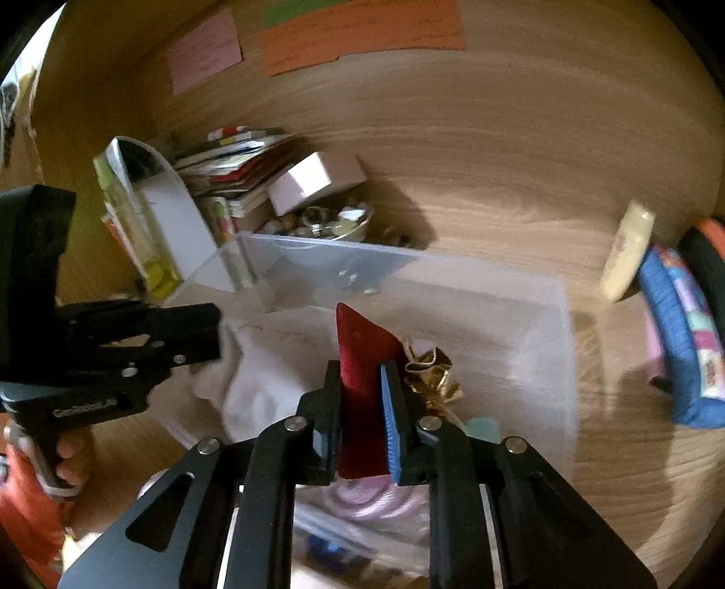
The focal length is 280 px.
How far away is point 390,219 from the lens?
12.03 inches

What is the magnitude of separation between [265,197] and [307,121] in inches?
3.89

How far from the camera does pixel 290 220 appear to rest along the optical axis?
0.257m

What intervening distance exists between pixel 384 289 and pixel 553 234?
0.647 ft

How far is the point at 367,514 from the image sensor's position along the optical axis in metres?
0.114

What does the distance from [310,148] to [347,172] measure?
0.231 ft

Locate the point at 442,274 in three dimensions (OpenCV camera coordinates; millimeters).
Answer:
(54, -18, 174)

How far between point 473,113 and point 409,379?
0.748ft

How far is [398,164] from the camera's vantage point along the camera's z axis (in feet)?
0.851

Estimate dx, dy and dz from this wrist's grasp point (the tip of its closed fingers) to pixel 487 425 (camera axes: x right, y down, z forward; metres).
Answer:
(0.076, 0.037, 0.013)

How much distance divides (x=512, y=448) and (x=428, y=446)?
0.085 ft

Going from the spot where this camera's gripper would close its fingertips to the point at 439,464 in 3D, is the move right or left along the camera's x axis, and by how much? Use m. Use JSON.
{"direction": "right", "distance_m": 0.020}

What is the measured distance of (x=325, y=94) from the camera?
0.745 feet

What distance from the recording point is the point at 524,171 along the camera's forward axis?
20.9 cm

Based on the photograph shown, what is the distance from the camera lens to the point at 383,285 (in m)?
0.205

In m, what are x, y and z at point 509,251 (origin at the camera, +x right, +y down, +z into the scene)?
(0.166, -0.055, 0.271)

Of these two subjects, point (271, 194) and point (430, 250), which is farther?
point (430, 250)

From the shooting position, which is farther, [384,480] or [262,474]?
[384,480]

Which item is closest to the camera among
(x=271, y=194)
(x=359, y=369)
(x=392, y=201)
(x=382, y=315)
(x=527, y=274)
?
(x=359, y=369)

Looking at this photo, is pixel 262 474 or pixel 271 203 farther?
pixel 271 203

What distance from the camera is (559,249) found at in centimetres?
24.1

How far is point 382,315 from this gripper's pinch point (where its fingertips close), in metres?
0.108

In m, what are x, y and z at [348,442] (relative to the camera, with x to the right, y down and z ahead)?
(-0.004, 0.054, 0.098)

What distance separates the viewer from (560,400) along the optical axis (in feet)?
0.317

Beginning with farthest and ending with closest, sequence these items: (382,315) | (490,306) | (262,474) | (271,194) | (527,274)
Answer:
(271,194) → (382,315) → (490,306) → (527,274) → (262,474)

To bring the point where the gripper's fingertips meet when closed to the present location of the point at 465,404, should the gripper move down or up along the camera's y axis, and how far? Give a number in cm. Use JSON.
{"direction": "down", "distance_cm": 3.3}

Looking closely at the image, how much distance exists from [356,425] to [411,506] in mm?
68
